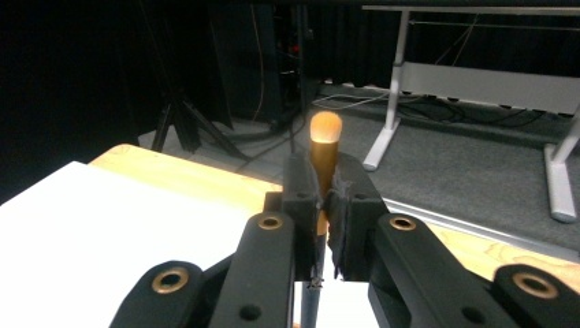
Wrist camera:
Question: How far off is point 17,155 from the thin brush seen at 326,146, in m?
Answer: 1.227 meters

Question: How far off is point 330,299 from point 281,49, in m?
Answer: 1.403 meters

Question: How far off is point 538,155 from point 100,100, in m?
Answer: 1.995 meters

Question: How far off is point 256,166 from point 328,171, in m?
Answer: 1.435 meters

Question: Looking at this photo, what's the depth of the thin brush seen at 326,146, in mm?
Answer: 93 millimeters

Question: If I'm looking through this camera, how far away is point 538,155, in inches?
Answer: 56.3 inches

